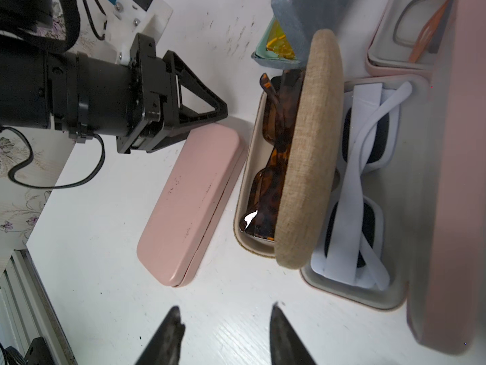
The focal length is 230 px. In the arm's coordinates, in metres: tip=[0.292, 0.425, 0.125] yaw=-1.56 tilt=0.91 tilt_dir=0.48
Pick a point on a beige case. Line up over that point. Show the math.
Beige case: pixel (308, 145)
Where the gripper would land: (288, 295)
Gap right in the image ≈ 0.037 m
Gap up in the image ≈ 0.087 m
Image right, in the arm's axes = (cos(yaw), sin(yaw)) = (cos(-1.56), sin(-1.56)) = (0.011, -1.000)
Image up, in the arm's axes = (-sin(yaw), cos(yaw)) = (1.000, 0.011)
Move = gap right × image right + gap up × image up = 0.037 × (0.011, -1.000) + 0.087 × (1.000, 0.011) = (0.087, -0.036) m
Target = tip + move = (0.292, 0.425) + (0.087, -0.036) = (0.379, 0.389) m
Distance to move = √(0.087² + (-0.036)²) = 0.094 m
Lined up to begin with (within 0.02 m)? 0.094 ≥ 0.02, so no
